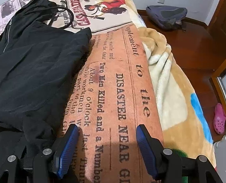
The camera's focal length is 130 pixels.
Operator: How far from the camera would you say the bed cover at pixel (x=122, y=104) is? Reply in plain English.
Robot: It's 138 mm away.
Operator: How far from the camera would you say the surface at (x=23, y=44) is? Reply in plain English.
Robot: It's 234 mm away.
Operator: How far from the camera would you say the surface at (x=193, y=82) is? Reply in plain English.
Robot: It's 857 mm away.
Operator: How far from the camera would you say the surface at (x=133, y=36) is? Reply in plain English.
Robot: It's 233 mm away.
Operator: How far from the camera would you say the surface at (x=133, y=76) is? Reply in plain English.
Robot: It's 165 mm away.
